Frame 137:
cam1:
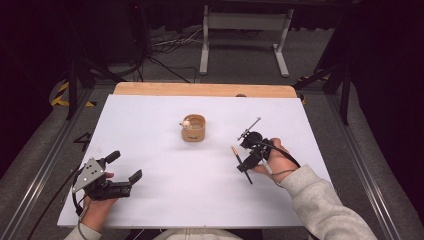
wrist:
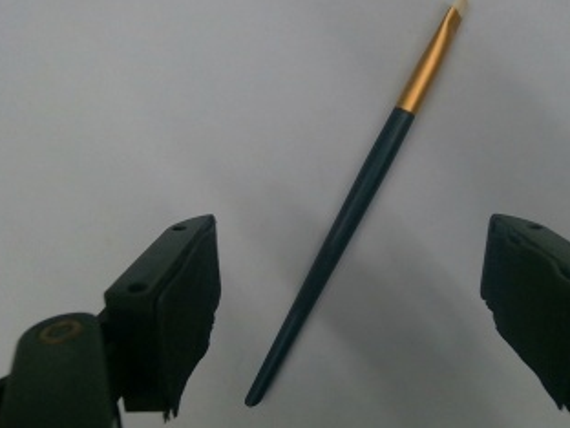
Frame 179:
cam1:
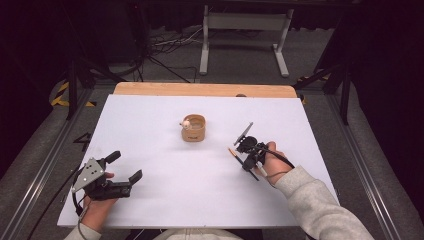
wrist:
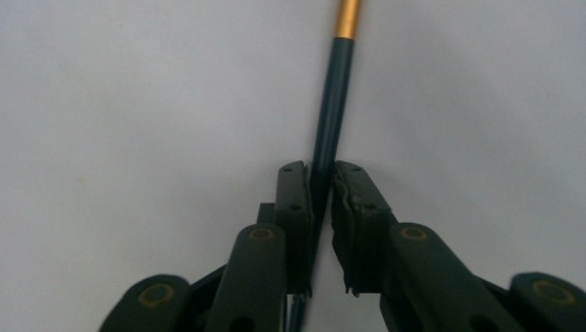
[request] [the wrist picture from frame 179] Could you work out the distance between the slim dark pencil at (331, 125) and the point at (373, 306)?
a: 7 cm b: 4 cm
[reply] a
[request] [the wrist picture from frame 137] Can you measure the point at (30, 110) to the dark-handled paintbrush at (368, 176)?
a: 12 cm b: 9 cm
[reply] a
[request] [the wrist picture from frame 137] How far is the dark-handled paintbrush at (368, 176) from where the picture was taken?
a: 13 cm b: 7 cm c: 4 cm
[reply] a
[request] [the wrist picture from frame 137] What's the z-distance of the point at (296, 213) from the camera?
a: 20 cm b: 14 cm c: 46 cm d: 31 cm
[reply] b
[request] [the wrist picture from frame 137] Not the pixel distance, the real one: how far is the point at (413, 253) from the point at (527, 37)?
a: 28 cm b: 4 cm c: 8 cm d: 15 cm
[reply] c
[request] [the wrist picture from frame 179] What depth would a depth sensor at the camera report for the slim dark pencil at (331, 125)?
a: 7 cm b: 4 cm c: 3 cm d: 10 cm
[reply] d
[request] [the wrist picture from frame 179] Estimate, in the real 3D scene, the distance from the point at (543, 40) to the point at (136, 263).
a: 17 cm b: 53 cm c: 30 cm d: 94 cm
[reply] a
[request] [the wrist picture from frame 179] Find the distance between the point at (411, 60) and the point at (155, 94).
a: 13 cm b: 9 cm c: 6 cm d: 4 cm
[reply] b
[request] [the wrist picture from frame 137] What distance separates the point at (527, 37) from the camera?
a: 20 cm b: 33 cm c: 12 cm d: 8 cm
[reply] c
